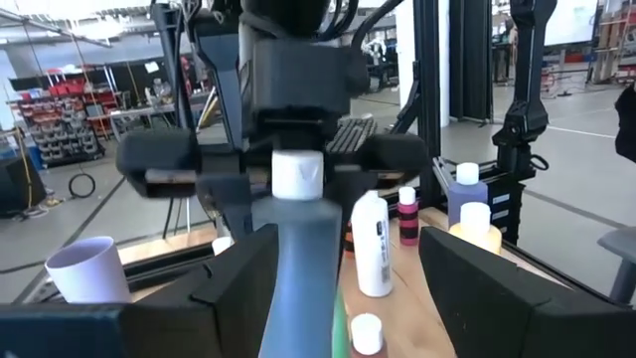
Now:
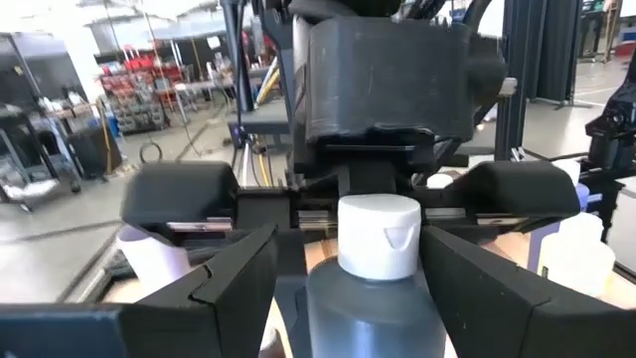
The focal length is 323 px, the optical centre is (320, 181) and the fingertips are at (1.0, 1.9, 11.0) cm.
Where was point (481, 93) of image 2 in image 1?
[355, 87]
